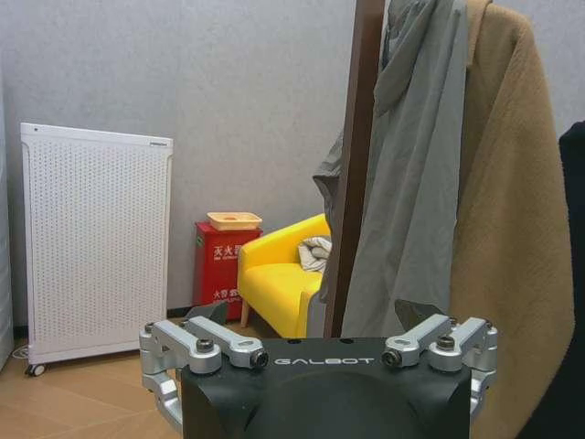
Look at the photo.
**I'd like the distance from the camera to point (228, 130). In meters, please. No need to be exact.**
Depth: 2.02 meters.

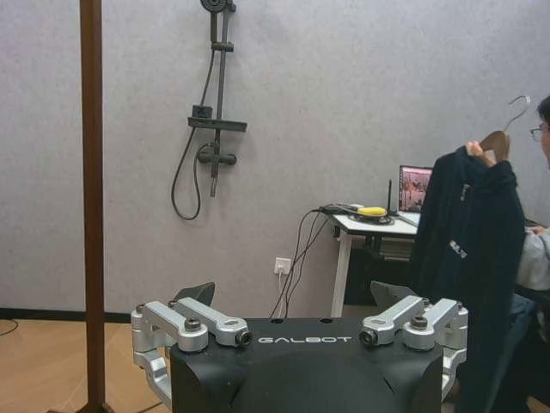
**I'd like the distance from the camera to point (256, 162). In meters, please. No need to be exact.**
Depth: 1.75 meters.

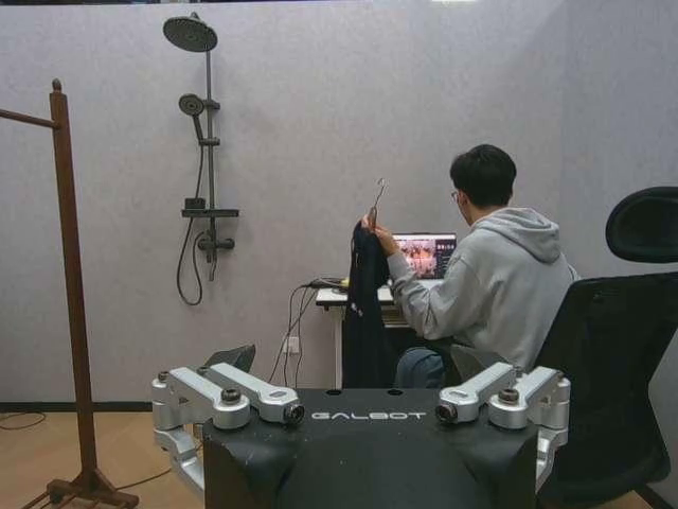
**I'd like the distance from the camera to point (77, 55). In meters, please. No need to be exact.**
Depth: 2.15 meters.

